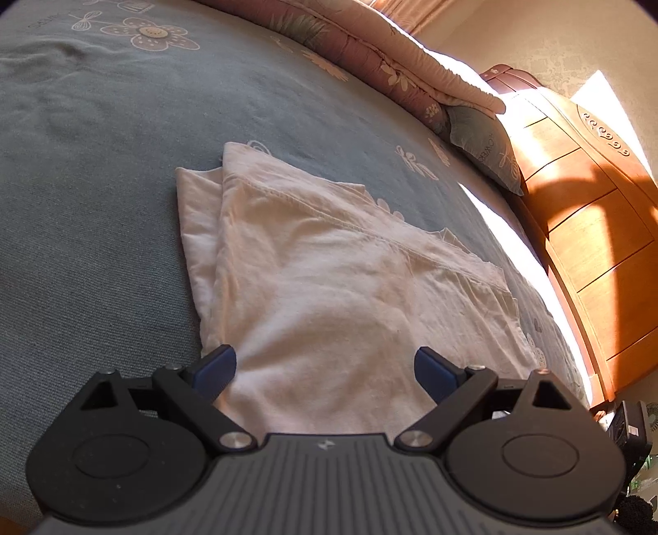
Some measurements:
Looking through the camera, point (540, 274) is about 0.785 m away.
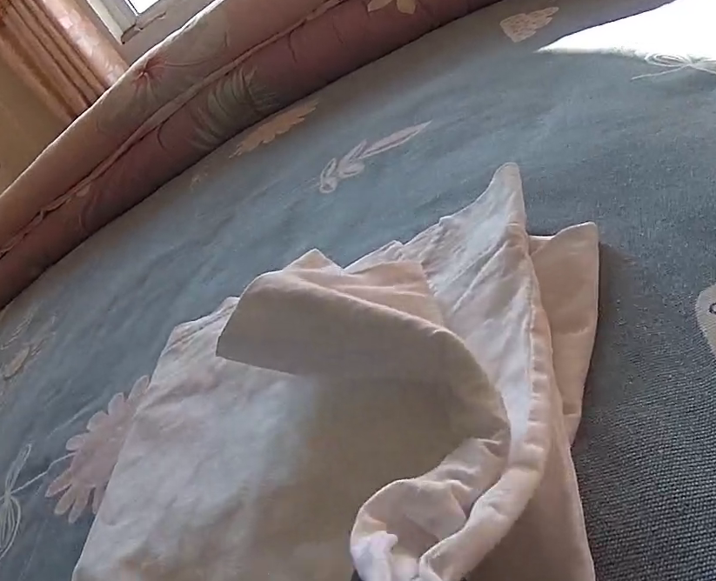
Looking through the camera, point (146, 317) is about 0.548 m away.
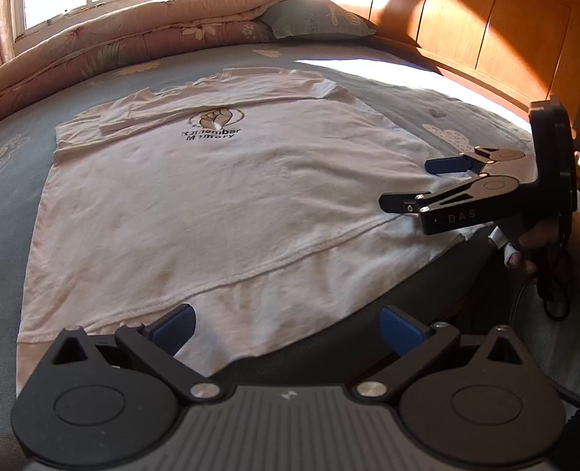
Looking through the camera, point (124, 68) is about 0.685 m away.
